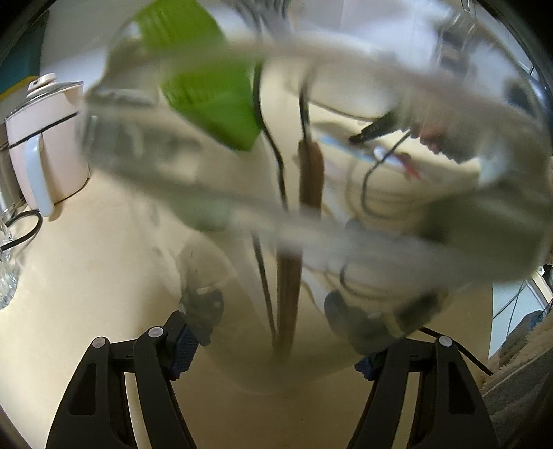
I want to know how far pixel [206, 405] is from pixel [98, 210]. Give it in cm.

27.1 centimeters

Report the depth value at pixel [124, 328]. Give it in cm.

12.5 centimeters

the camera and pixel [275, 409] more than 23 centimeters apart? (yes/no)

no

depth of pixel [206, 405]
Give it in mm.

99 millimeters

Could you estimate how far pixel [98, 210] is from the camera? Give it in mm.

221 millimeters

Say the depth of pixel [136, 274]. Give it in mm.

166 millimeters

